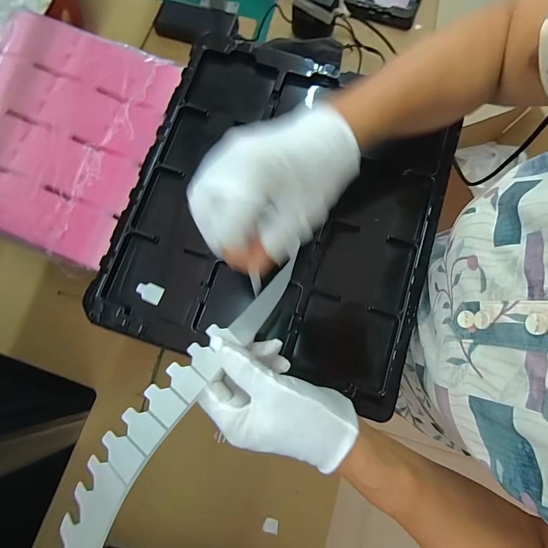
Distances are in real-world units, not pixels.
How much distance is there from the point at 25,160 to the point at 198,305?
1.131ft

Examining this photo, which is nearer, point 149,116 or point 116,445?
point 116,445

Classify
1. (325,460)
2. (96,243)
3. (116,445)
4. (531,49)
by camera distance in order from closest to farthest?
(116,445) < (325,460) < (531,49) < (96,243)

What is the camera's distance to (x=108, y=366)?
52.4 cm

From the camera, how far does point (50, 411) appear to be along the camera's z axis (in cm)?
41.2

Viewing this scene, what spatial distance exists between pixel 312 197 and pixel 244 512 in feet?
1.560

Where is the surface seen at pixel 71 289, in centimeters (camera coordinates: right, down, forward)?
(-33.6, 2.6, 54.4)

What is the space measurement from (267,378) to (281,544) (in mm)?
384

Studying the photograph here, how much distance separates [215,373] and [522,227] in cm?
23.2

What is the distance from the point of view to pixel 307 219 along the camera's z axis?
22.4cm

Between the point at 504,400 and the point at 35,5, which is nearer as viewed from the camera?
the point at 504,400

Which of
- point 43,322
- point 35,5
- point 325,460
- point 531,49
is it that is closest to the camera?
point 325,460

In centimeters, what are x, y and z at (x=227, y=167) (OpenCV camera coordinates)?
(-2.9, -6.6, 20.2)

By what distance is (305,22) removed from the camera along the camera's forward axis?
60.5cm

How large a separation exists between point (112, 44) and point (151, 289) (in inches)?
15.48

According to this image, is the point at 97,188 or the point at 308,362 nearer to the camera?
the point at 97,188

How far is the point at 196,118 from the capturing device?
0.396 metres

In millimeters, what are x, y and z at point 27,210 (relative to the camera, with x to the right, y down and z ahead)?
(-332, -85, 443)

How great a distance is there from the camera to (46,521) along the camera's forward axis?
1.394ft

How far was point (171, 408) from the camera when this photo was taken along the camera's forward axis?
0.728 feet

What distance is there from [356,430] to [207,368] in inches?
4.50

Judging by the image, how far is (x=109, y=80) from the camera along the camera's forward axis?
18.70 inches

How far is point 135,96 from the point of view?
1.563ft
